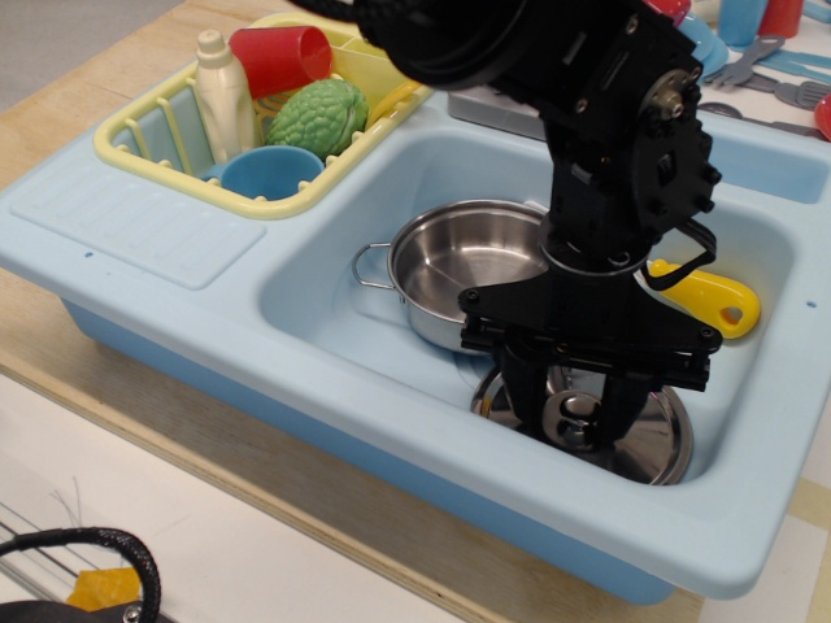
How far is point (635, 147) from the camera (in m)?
0.222
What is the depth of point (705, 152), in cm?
25.9
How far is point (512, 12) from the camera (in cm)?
16.3
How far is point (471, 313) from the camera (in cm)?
32.2
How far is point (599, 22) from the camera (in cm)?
19.7
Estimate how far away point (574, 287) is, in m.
0.287
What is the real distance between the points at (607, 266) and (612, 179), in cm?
3.4
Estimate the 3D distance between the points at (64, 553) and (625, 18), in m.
0.249
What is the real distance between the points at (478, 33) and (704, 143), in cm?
12.1
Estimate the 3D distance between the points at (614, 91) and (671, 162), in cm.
4.2
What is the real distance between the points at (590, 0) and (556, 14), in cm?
1.0
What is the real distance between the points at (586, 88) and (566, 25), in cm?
1.7
